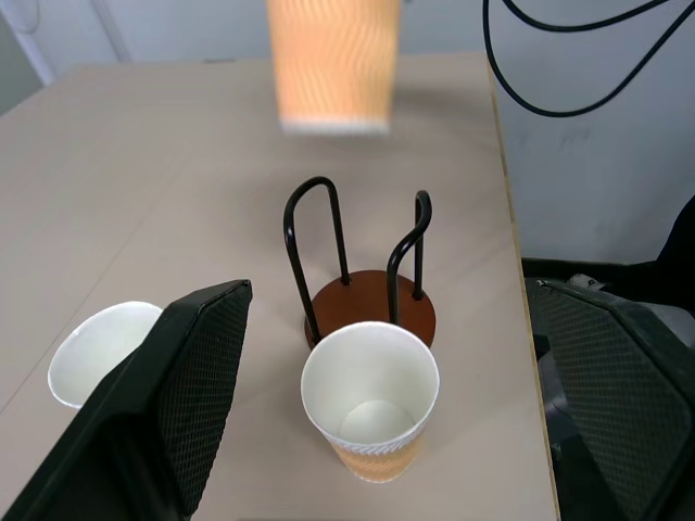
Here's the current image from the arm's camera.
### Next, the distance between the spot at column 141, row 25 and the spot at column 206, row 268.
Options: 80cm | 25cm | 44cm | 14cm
80cm

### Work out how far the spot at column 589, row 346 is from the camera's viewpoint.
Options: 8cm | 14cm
8cm

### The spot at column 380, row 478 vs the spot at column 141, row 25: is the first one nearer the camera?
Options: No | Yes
Yes

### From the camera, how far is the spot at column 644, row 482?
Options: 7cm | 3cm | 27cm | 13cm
7cm

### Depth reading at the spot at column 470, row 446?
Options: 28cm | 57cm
28cm

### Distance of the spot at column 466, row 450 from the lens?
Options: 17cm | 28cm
28cm

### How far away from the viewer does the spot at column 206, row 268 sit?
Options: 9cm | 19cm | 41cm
41cm

